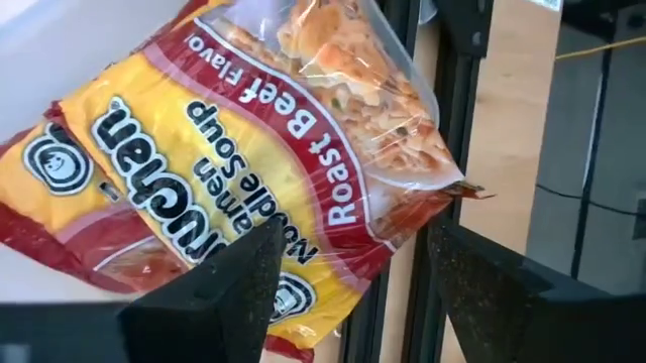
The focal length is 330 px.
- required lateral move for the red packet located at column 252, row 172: left
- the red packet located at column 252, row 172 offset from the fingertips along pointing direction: 0.02 metres
